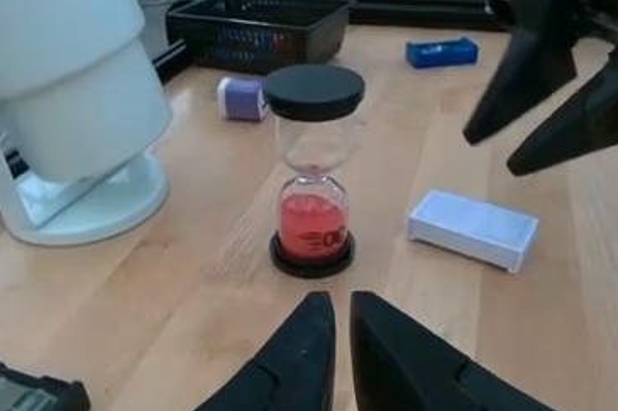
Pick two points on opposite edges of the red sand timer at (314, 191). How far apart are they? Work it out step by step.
Actual size: about 10.5 cm
Edges: (314, 65), (314, 276)
Apparent size = 276 - 65 = 211 px
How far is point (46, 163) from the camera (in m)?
0.299
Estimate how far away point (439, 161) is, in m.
0.376
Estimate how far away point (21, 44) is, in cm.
25.0
